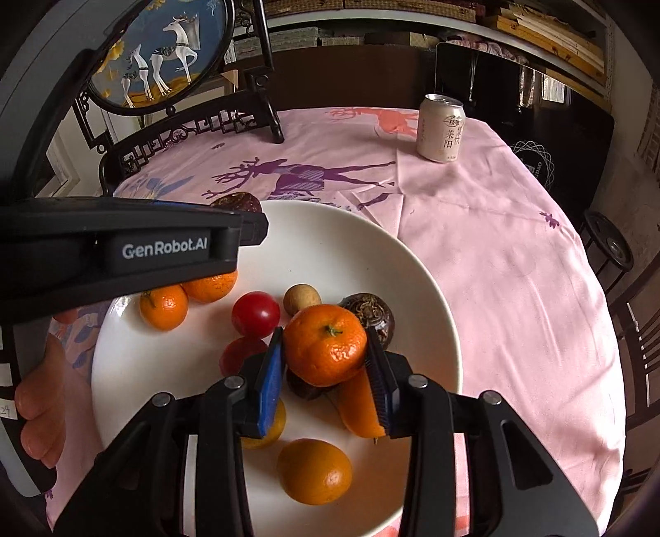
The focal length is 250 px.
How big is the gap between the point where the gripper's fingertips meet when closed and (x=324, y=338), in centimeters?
2.7

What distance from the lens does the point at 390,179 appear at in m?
0.27

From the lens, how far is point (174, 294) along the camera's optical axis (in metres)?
0.16

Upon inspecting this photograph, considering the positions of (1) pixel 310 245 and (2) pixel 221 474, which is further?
(1) pixel 310 245

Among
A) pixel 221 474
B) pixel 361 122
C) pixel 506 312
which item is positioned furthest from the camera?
pixel 361 122

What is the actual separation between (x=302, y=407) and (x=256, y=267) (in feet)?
0.37

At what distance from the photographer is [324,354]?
0.10m

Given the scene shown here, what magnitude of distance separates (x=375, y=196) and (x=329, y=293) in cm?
11.7

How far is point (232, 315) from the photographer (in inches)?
5.94

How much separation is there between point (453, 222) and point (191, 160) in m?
0.42

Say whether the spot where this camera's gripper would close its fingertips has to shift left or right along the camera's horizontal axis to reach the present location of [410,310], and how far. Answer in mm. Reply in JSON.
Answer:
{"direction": "right", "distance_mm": 51}

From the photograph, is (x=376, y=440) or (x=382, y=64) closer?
(x=376, y=440)

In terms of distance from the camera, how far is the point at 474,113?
2150 millimetres

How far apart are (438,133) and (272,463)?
0.37m

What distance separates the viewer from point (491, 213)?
8.72 inches

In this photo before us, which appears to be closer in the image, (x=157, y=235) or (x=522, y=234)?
(x=157, y=235)

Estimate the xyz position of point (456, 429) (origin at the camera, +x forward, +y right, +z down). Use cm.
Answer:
(6.1, 4.1, 5.1)

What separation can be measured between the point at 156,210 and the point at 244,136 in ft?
1.48

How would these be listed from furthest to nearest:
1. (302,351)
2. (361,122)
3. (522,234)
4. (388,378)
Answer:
(361,122) → (522,234) → (302,351) → (388,378)

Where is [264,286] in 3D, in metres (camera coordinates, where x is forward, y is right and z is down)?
(0.188, -0.047, 0.012)

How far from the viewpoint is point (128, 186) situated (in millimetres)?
365

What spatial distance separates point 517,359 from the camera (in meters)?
0.13

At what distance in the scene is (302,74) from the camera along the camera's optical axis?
81.6 cm

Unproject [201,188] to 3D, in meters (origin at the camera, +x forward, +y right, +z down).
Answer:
(0.295, -0.165, -0.108)

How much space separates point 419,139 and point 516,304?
0.26 m

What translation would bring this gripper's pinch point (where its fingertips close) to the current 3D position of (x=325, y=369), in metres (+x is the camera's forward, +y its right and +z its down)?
(-0.029, -0.002, 0.005)

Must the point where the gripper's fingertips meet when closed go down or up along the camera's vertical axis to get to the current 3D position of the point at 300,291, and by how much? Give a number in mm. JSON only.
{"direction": "up", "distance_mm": 23}
